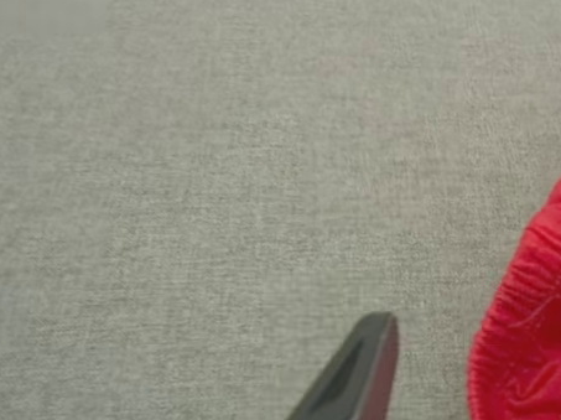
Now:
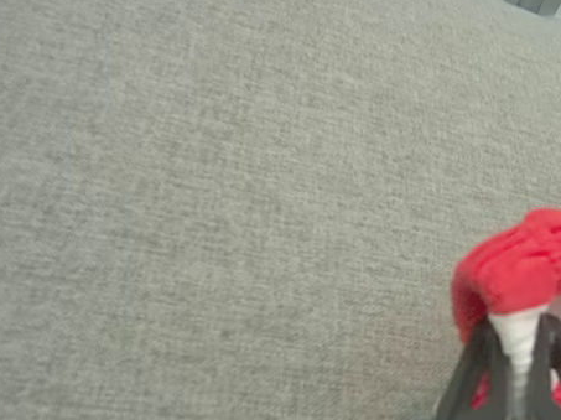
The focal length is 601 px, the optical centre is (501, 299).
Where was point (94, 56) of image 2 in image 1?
out of view
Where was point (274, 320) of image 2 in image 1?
[451, 33]
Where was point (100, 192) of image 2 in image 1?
[361, 1]
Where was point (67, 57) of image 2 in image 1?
out of view
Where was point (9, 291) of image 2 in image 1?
[338, 31]
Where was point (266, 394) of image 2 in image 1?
[455, 54]
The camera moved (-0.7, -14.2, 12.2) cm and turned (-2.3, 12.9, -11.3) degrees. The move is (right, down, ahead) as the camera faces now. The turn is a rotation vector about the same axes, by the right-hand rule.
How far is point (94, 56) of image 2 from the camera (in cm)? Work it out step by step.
Same point in image 1: out of view, so can't triangulate
Estimated depth ≈ 15.4 cm
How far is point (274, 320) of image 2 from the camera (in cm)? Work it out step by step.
Same point in image 1: (451, 33)
Lens distortion: small
Without the rotation = (451, 33) rotated by (2.3, -12.9, 11.3) degrees = (368, -25)
Parallax in y = -25 − 320 = -345 px
Pixels from centre = -25 − 299 = -324 px
Depth = (focal length × move down − pixels from centre × move ahead) ÷ parallax = (601 × (-14.2) − (-324) × 12.2) ÷ (-345) = (-8534.2 − (-3952.8)) ÷ (-345) = -4581.4 ÷ (-345) = 13.3 cm
